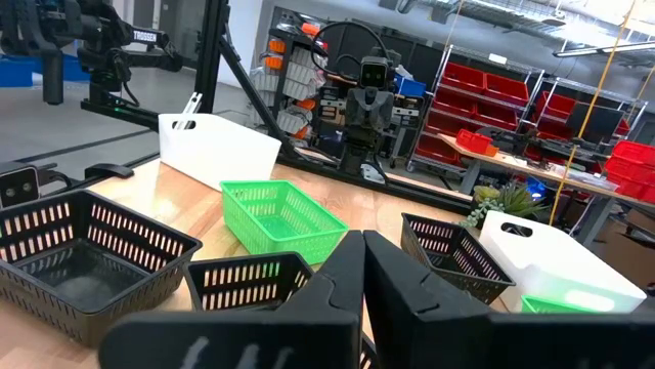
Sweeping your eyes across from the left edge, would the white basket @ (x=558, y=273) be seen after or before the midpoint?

after

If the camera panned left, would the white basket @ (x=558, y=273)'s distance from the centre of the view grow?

yes

